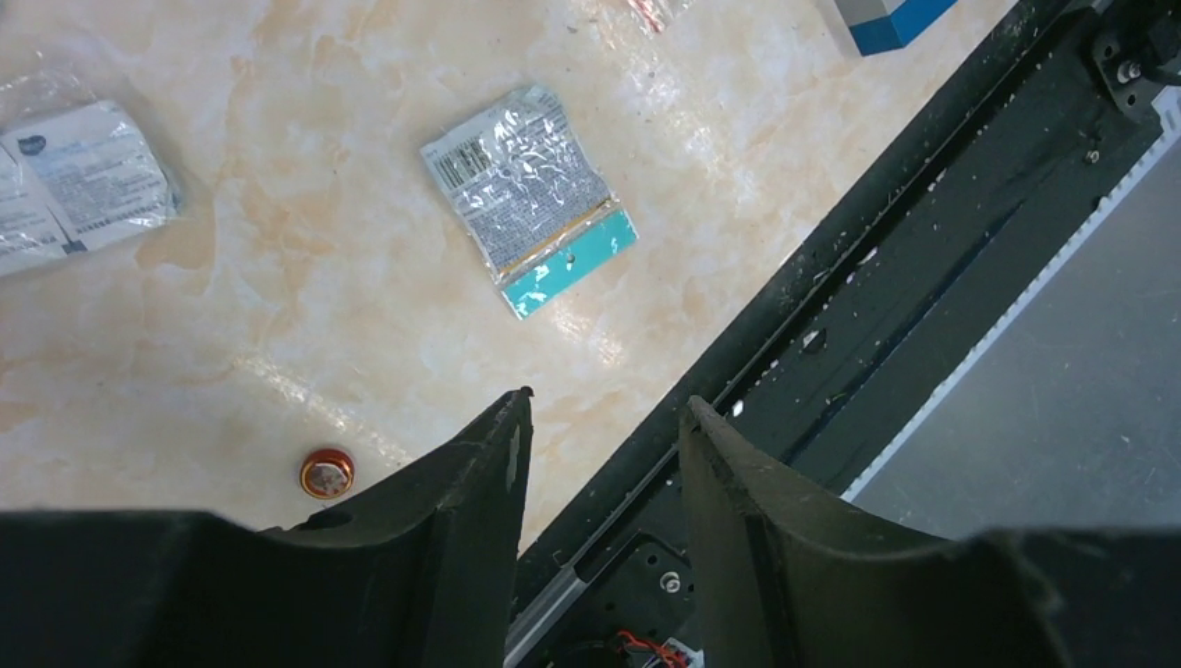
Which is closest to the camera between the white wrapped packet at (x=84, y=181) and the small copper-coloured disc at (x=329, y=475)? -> The white wrapped packet.
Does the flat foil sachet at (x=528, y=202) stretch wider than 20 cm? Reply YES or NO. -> NO.
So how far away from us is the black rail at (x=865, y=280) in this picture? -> 37.9 cm.
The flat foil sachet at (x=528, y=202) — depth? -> 29.5 cm.
